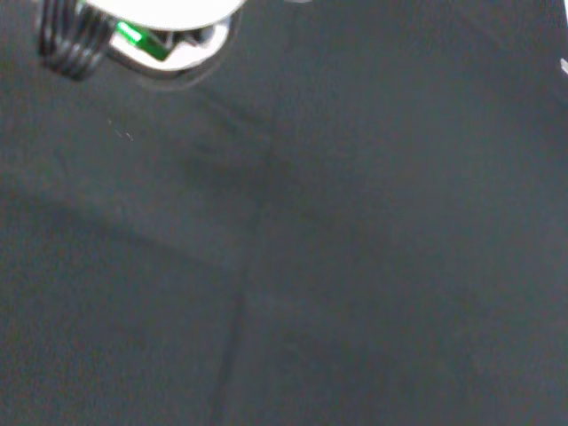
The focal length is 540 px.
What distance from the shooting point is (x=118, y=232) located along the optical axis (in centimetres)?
31.2

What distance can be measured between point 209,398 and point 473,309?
0.898 feet

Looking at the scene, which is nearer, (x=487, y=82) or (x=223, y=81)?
(x=223, y=81)

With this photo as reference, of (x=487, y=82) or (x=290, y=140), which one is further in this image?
(x=487, y=82)

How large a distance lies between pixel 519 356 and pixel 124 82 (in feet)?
1.36

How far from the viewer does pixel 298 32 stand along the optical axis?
463mm

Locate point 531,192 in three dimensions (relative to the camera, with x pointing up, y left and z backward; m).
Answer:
(0.025, -0.276, -0.617)

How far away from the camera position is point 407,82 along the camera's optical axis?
53.9cm

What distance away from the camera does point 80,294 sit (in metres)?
0.29

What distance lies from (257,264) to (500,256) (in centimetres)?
28.9

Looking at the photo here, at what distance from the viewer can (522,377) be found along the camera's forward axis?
49.6cm

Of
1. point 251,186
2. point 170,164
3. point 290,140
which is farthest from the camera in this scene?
point 290,140

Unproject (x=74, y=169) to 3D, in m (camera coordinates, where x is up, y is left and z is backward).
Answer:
(0.025, 0.120, -0.308)

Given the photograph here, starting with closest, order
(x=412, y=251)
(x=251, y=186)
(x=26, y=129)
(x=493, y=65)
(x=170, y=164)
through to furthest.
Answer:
(x=26, y=129) < (x=170, y=164) < (x=251, y=186) < (x=412, y=251) < (x=493, y=65)

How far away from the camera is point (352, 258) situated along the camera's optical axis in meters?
0.42

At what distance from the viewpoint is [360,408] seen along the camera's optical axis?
37.6 centimetres

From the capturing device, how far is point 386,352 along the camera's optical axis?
407 mm

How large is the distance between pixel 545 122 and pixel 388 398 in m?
0.47

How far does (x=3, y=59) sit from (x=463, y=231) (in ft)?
1.32

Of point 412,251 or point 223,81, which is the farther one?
point 412,251

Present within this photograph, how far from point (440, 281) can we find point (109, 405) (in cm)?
29.7

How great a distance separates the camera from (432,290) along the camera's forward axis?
46.1cm

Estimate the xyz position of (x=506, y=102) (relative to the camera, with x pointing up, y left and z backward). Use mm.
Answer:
(133, -262, -651)
